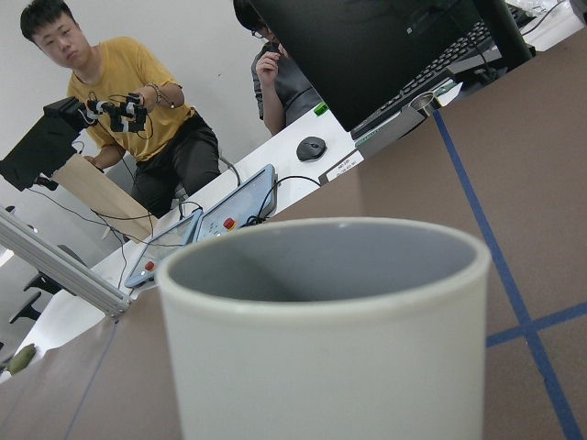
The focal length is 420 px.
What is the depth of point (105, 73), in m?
1.892
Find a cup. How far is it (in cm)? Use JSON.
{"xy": [337, 329], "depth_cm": 8.2}
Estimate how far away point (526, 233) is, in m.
0.410
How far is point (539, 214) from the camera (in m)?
0.414
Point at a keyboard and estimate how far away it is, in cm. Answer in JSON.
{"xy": [478, 40], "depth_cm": 79.0}
